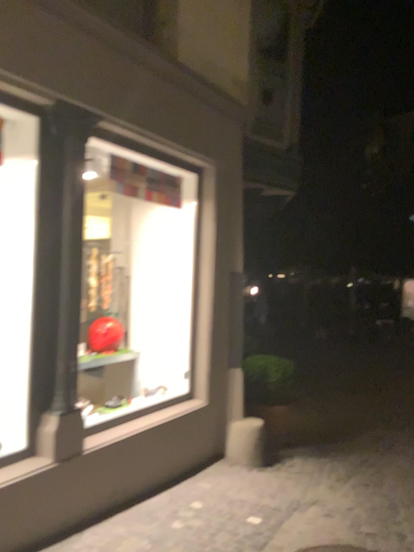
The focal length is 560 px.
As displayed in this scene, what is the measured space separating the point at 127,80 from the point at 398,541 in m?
3.84

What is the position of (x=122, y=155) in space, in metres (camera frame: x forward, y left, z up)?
(4.40, 0.66, 0.93)

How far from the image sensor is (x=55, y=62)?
353cm

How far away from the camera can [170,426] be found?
493 centimetres

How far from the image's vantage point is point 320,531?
403cm

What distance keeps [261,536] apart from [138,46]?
3.81m

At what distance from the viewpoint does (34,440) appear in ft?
11.9

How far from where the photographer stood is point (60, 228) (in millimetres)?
3703

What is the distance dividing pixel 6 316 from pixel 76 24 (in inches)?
75.9

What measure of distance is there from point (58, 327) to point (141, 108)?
1.84m

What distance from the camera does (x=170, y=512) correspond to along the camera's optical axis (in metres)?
4.25

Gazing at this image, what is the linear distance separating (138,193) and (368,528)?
321 cm

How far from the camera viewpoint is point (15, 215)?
11.8ft

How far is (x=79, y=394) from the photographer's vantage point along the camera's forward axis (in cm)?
488

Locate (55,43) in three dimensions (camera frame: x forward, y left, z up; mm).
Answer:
(3517, 936, 1434)

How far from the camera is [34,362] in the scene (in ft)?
11.9

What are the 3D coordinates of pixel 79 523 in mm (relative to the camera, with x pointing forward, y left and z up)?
(3877, 888, -1722)
